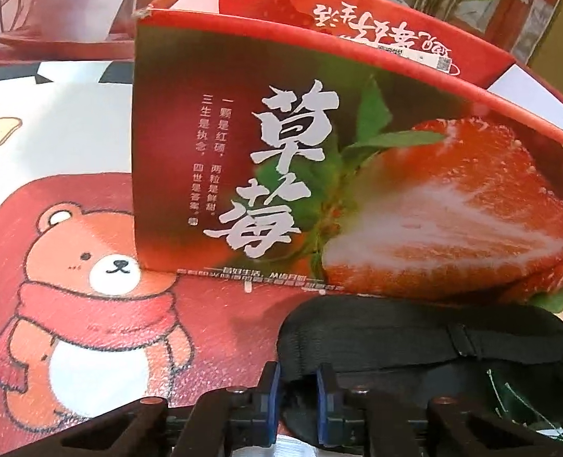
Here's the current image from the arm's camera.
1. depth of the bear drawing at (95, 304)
17.1 cm
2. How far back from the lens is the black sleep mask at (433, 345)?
17.5 cm
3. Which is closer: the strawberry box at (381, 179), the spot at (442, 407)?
The spot at (442, 407)
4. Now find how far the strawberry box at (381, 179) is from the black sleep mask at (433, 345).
8.7 cm
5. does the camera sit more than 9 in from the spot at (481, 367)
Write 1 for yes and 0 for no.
0
